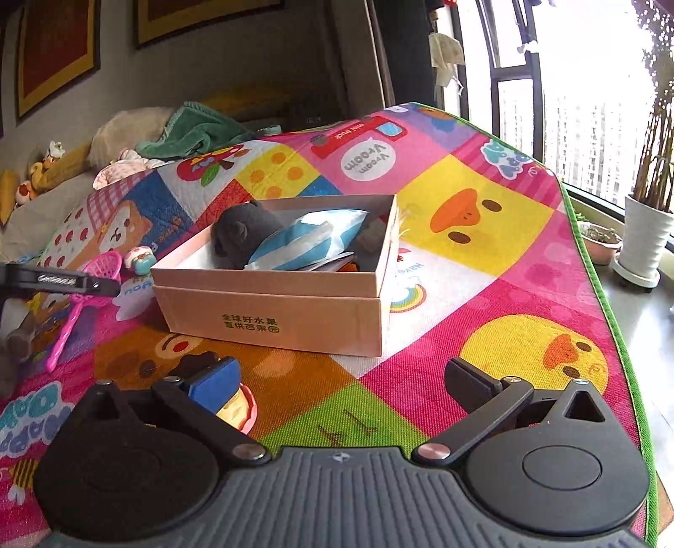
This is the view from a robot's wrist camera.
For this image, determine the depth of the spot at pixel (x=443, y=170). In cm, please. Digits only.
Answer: 45.3
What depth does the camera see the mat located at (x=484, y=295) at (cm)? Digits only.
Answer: 28.0
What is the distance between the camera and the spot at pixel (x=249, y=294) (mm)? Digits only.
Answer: 226
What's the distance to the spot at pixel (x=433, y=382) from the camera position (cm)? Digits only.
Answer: 20.1
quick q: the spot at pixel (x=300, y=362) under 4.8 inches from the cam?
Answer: nope
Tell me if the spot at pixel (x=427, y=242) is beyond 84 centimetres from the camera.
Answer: nope
